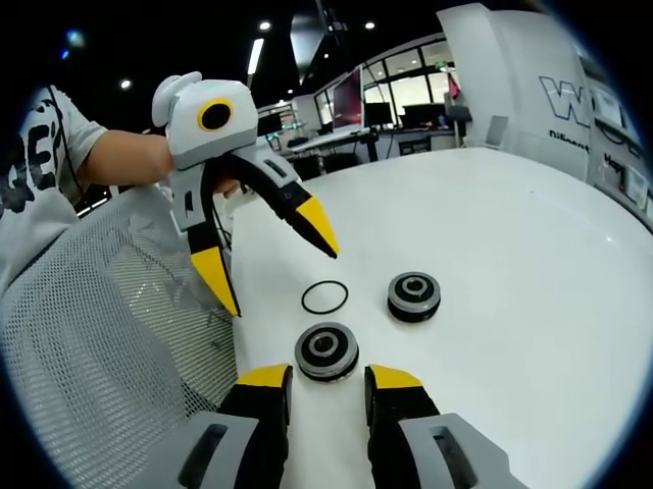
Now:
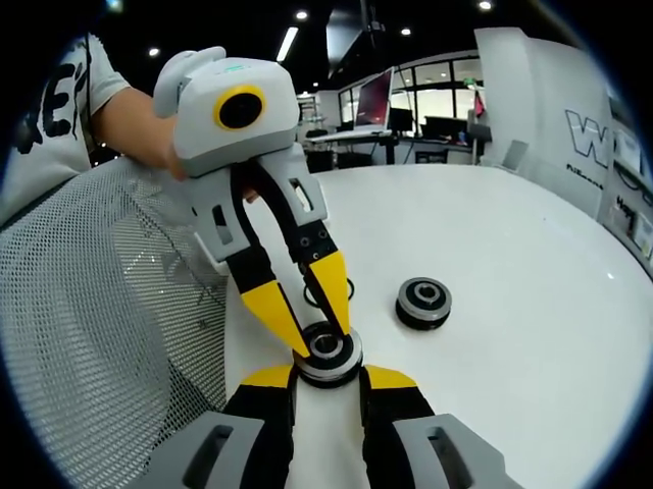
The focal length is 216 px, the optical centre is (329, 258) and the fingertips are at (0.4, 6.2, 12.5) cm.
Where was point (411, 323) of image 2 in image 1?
[403, 316]
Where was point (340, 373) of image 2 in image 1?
[337, 368]
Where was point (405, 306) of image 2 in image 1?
[395, 301]
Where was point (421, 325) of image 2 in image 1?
[413, 317]
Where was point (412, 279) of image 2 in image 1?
[400, 275]
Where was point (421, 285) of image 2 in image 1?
[409, 280]
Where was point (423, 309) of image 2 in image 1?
[413, 302]
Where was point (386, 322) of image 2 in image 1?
[378, 317]
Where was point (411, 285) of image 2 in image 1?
[399, 281]
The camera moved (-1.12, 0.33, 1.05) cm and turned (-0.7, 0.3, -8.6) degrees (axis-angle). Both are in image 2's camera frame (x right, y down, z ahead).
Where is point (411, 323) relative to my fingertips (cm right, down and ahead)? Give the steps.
In image 1: (403, 316)
Lens distortion: too large to triangulate
Depth ~ 14.0 cm
Right of the camera ~ 5.8 cm
Down from the camera ~ 4.6 cm
From the fingertips = (right, down, depth) - fingertips = (5.8, 4.6, 14.0) - (0.4, 6.2, 12.5) = (5.4, -1.6, 1.5) cm
Between the fingers? no
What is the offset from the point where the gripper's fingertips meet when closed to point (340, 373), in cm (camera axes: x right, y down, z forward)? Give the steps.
In image 1: (337, 368)
Lens distortion: too large to triangulate
Depth ~ 10.6 cm
Right of the camera ~ 0.6 cm
Down from the camera ~ 6.3 cm
From the fingertips = (right, down, depth) - fingertips = (0.6, 6.3, 10.6) - (0.4, 6.2, 12.5) = (0.2, 0.1, -1.9) cm
Between the fingers? yes
